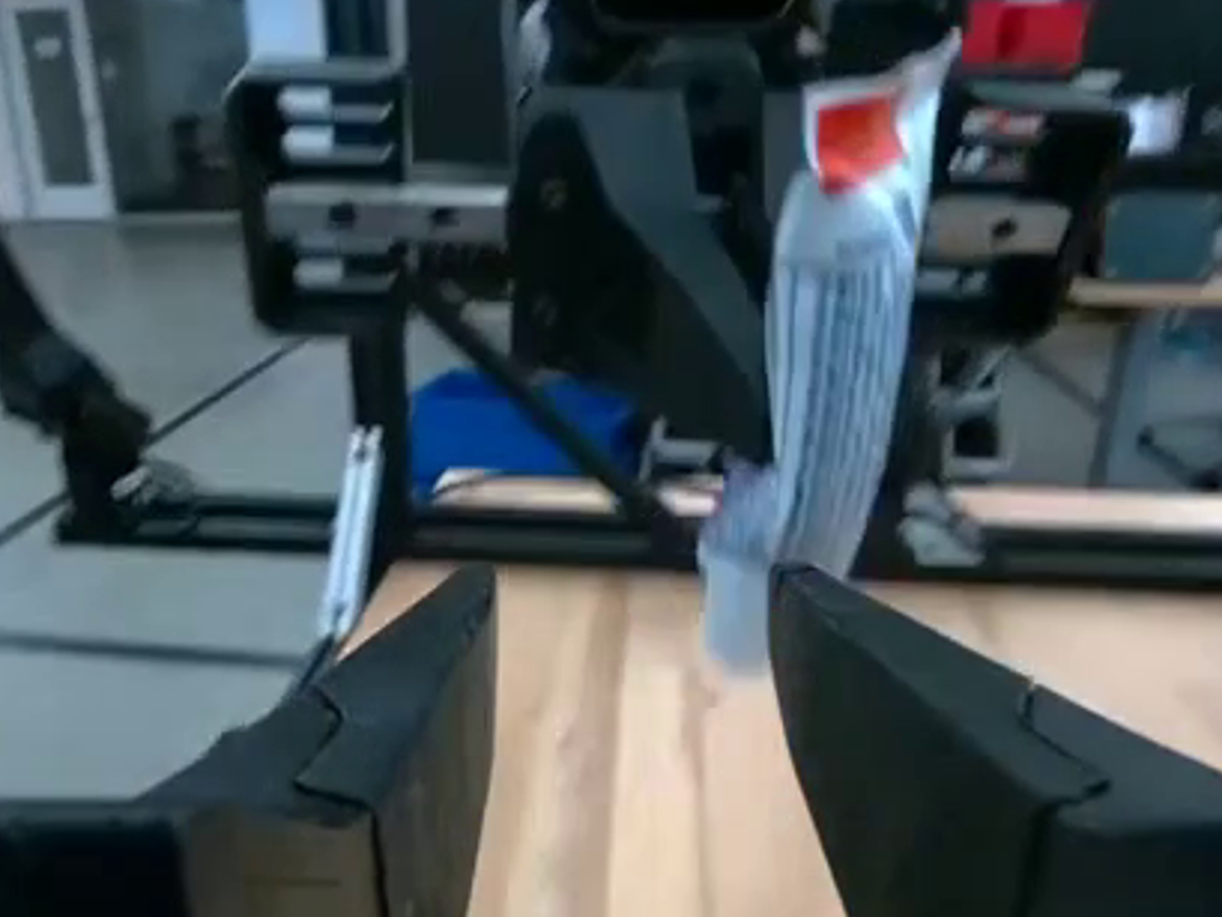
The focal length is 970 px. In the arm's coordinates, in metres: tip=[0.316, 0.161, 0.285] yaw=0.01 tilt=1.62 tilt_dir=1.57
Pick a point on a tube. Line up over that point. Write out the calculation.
Tube: pixel (832, 344)
Where the gripper would land: below the image
Offset right in the image ≈ 0.029 m
Offset up in the image ≈ 0.025 m
Image right, in the arm's axes = (cos(yaw), sin(yaw)) = (cos(0.01), sin(0.01)) = (1.000, 0.010)
Image up, in the arm's axes = (-sin(yaw), cos(yaw)) = (-0.010, 1.000)
Move = offset right * image right + offset up * image up = 0.029 * (1.000, 0.010) + 0.025 * (-0.010, 1.000) = (0.029, 0.025) m
New position = tip + move = (0.316, 0.161) + (0.029, 0.025) = (0.345, 0.186) m
Length of the move = sqrt(0.029^2 + 0.025^2) = 0.038 m
Already lined up (within 0.02 m)? 0.038 >= 0.02, so no
